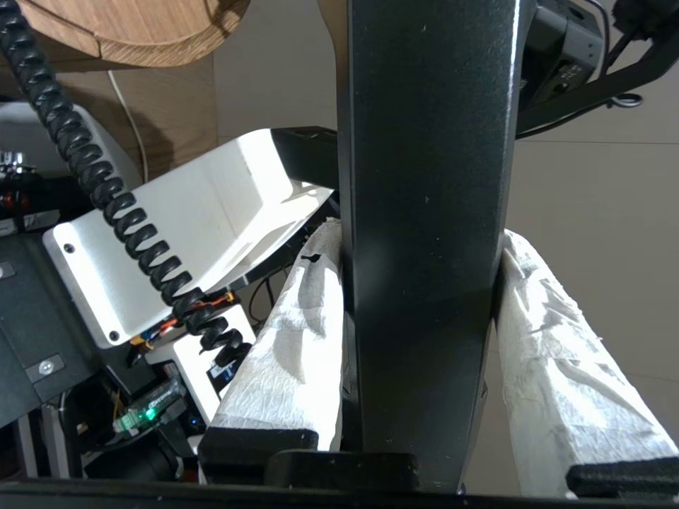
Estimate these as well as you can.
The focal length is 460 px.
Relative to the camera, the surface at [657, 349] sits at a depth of 93.8 cm.
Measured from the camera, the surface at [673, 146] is 84.4 cm away.
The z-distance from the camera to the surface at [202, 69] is 124.9 cm.
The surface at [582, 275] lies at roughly 97.5 cm from the camera.
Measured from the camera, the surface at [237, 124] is 130.6 cm away.
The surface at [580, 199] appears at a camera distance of 94.3 cm.
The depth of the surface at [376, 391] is 13.9 cm.
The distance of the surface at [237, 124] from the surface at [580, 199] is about 90.6 cm.
